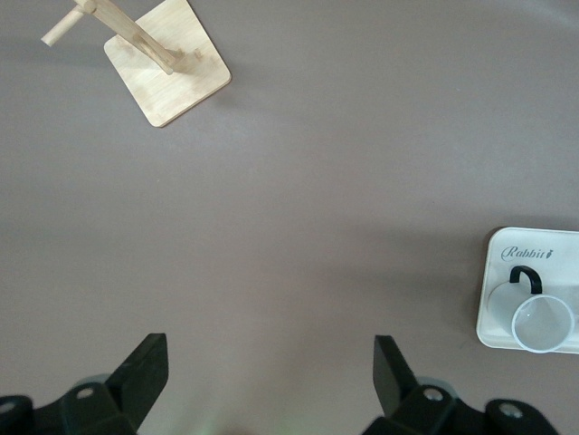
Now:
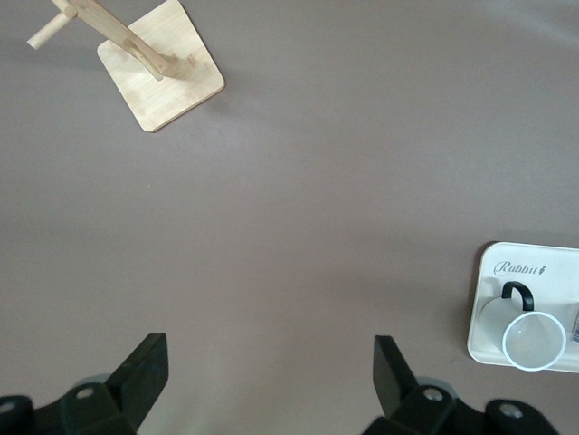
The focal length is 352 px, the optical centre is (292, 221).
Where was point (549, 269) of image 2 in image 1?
[556, 253]
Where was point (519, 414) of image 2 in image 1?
on the gripper
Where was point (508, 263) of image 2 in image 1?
[516, 248]
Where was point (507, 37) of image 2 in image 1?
[511, 23]
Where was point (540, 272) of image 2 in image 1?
[547, 256]
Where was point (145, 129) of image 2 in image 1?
[153, 124]
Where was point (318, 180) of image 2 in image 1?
[326, 171]
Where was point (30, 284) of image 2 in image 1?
[44, 280]
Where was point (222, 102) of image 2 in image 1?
[228, 96]
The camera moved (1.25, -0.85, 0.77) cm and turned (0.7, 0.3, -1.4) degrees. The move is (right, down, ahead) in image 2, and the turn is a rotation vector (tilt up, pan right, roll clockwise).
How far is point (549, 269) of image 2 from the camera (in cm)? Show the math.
In image 1: (556, 253)
Lens distortion: small
With the camera's turn undone = (556, 253) rotated by (-0.7, -0.3, 1.4) degrees = (553, 264)
Parallax in y = 264 - 269 = -5 px, too small to triangulate
Estimated depth ≈ 60.2 cm
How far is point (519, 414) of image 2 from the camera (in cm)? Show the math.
In image 1: it moves with the camera, so can't triangulate
Estimated depth ≈ 9.3 cm
